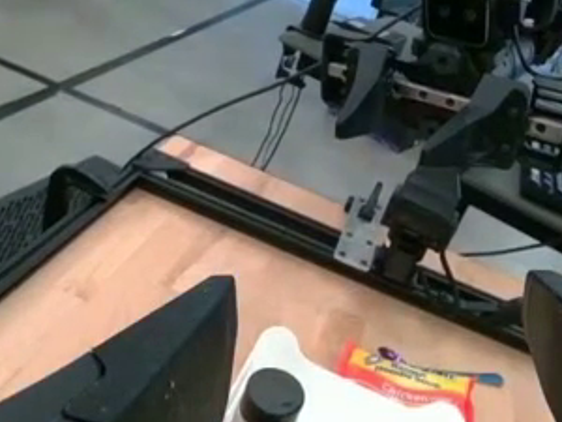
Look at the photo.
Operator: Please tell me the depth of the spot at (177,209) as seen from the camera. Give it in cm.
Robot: 81.1 cm.
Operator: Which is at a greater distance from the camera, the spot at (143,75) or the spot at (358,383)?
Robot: The spot at (143,75).
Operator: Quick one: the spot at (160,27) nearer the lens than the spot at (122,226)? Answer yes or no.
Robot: No.
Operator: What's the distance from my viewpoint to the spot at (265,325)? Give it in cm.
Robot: 67.7 cm.
